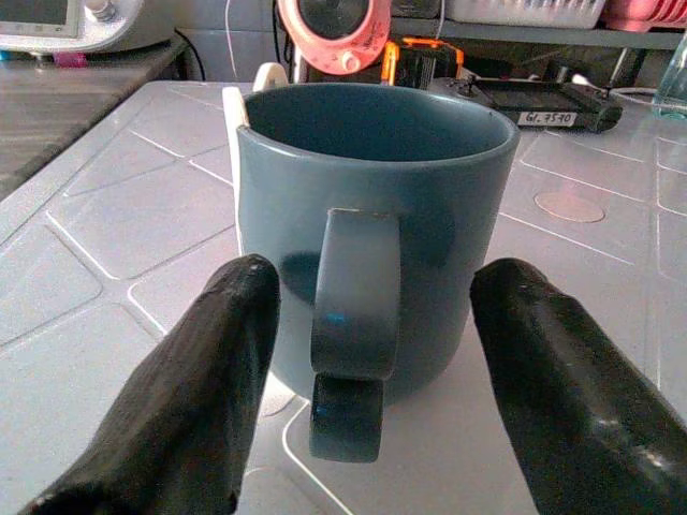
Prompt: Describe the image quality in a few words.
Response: Grainy, with a slightly soft background

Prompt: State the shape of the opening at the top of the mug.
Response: Round

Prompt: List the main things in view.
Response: Mug, black gripper fingers, pale patterned surface, pink round-faced object, white basket, black device with a label

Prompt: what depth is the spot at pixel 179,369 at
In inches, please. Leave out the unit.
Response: 2.4

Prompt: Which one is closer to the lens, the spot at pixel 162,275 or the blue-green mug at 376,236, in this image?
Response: blue-green mug at 376,236

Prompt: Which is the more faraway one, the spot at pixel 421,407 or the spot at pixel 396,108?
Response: spot at pixel 396,108

